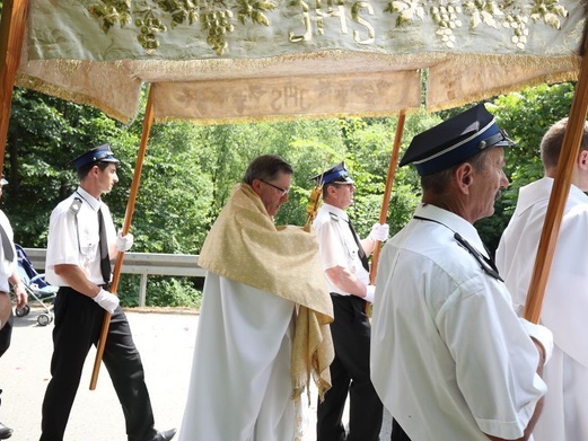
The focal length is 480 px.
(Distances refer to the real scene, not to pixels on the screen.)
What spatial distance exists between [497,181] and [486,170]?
8 cm

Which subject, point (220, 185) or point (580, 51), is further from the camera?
point (220, 185)

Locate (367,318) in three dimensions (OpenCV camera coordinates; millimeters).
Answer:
(588, 794, 3930)

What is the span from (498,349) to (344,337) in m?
2.48

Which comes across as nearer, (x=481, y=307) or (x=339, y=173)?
(x=481, y=307)

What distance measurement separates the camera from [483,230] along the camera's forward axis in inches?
544

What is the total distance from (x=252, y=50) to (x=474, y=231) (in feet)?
3.50

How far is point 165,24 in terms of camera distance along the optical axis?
176cm

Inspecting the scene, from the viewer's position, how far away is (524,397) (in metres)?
1.51

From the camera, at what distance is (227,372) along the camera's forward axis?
2699 mm

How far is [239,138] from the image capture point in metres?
17.0

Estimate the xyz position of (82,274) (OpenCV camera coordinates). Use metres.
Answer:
(-1.58, 0.40, 3.50)

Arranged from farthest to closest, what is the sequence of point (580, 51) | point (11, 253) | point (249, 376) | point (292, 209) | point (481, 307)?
point (292, 209), point (11, 253), point (249, 376), point (580, 51), point (481, 307)

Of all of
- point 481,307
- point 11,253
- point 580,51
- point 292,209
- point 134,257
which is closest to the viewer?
point 481,307

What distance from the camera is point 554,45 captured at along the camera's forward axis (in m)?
1.98

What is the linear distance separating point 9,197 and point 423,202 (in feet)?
43.6

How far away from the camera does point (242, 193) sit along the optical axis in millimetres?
2858

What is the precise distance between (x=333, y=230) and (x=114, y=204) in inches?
441

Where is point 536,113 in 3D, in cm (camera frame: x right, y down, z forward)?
(487, -217, 984)

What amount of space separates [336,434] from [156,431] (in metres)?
1.45

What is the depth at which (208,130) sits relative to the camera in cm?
1642

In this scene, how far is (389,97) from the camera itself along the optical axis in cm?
384

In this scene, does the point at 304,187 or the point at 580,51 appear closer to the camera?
the point at 580,51
